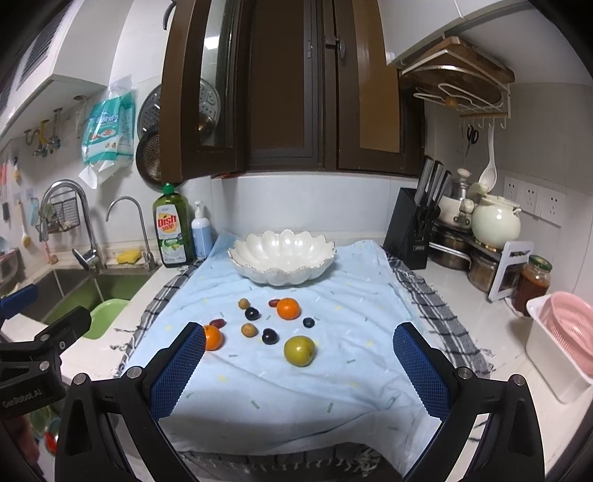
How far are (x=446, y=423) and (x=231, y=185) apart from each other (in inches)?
28.59

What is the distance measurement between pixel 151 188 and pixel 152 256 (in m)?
0.232

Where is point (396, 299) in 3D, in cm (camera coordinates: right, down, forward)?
(21.8, 10.0, 47.7)

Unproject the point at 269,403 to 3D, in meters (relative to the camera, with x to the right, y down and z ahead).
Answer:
(-0.040, 0.196, 0.255)

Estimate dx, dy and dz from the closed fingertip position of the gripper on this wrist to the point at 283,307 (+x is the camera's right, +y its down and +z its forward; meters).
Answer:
(-0.031, 0.064, 0.297)

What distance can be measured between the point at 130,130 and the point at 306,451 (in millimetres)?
939

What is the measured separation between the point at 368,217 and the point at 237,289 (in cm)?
49.4

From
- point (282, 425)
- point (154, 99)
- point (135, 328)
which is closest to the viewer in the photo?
point (282, 425)

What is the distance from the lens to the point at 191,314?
16.74 inches

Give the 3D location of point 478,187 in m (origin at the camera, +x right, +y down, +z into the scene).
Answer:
(0.468, -0.177, 0.442)

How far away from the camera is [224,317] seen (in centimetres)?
43.0

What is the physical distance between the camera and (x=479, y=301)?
0.450m

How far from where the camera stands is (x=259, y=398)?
10.26 inches

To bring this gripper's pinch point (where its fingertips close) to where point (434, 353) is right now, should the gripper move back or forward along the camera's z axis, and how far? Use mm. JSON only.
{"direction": "back", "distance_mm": 52}

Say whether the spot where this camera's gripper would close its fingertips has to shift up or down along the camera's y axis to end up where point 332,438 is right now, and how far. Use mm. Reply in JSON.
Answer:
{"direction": "down", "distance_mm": 184}

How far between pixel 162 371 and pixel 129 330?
436mm

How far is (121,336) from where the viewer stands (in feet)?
1.107

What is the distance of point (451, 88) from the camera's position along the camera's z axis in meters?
0.360

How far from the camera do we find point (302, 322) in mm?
423

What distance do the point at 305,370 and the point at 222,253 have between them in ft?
1.632

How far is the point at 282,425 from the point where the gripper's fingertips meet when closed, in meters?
0.200

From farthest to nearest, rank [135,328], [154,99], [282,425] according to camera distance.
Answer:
[154,99]
[135,328]
[282,425]

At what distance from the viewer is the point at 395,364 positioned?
30.9cm

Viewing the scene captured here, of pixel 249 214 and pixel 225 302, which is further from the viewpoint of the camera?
pixel 249 214

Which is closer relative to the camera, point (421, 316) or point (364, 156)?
point (421, 316)

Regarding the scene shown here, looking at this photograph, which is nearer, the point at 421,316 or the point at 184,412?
the point at 184,412

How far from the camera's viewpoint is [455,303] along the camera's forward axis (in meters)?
0.455
